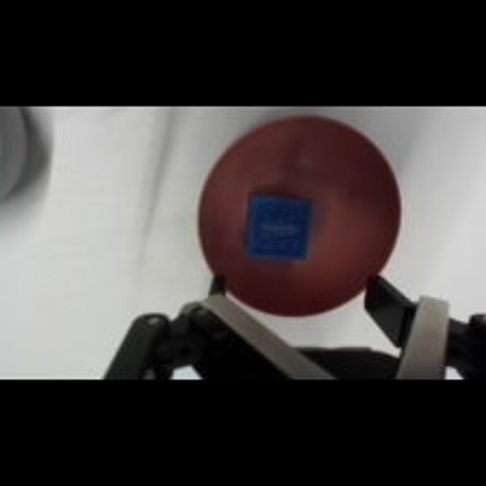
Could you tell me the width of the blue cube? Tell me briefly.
Somewhere near 2.2 inches.
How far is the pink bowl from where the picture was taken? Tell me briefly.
Maybe 9.6 inches.
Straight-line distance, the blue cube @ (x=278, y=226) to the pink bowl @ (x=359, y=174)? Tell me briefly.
About 3.5 inches apart.
